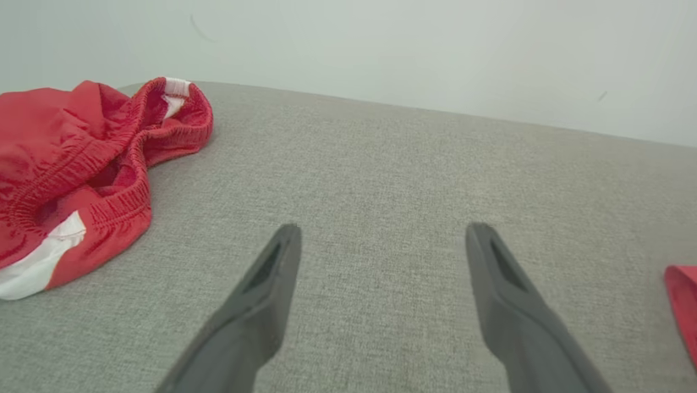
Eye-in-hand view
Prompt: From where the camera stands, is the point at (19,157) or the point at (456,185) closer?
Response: That's the point at (19,157).

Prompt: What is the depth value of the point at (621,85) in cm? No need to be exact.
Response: Roughly 55 centimeters from the viewpoint.

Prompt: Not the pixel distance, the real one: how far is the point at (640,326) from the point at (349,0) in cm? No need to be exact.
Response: About 52 centimeters apart.

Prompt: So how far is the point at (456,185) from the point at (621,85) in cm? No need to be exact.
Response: They're about 43 centimeters apart.

